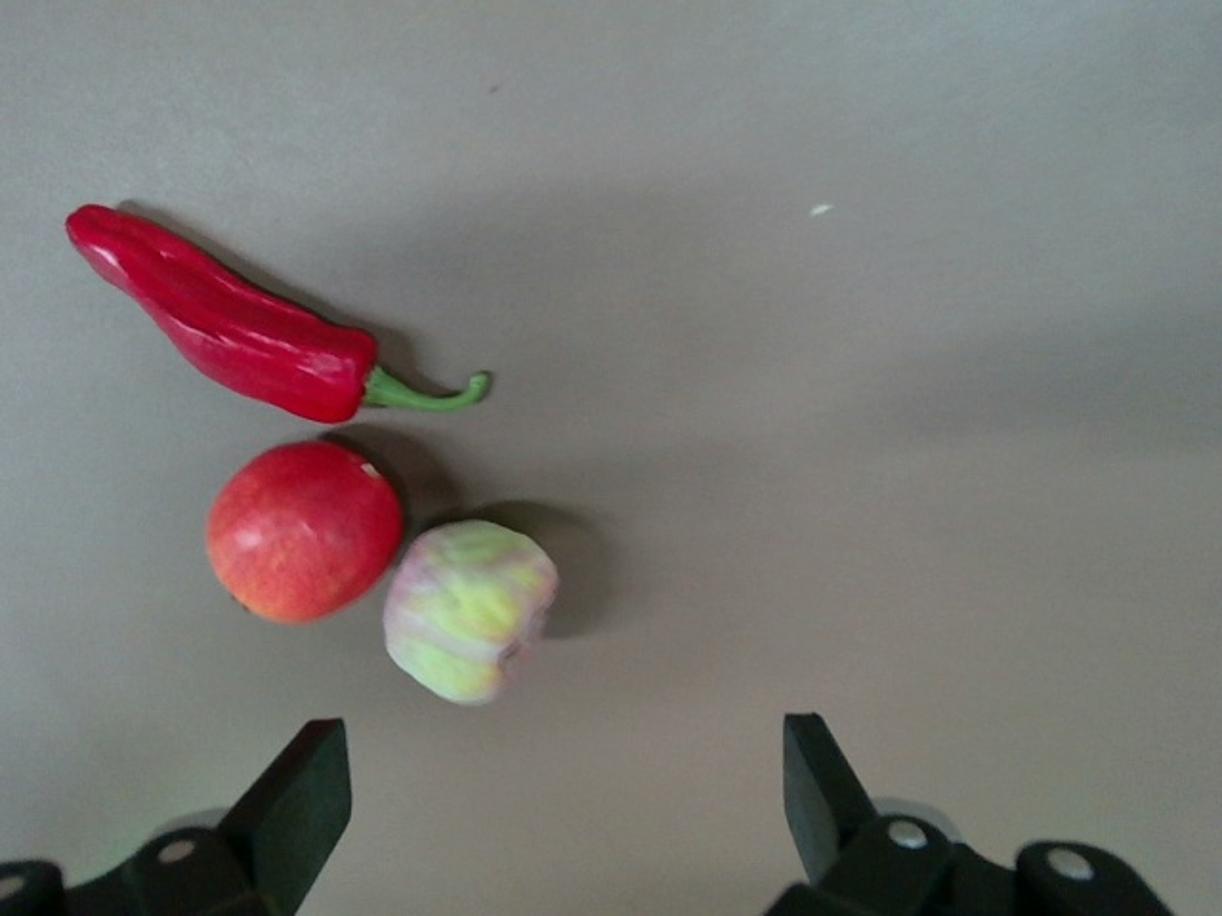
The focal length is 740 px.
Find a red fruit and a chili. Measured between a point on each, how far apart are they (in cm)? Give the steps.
Red fruit: at (308, 523), depth ≈ 29.1 cm
Chili: at (294, 361), depth ≈ 29.3 cm
Gap in the image plane ≈ 6.5 cm
Depth gap = 29.3 - 29.1 = 0.2 cm
Distance = √(gap in the image plane² + depth gap²) = √(6.5² + 0.2²) = 6.5 cm
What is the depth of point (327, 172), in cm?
29.1
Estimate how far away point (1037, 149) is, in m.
0.254
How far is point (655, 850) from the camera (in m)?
0.431
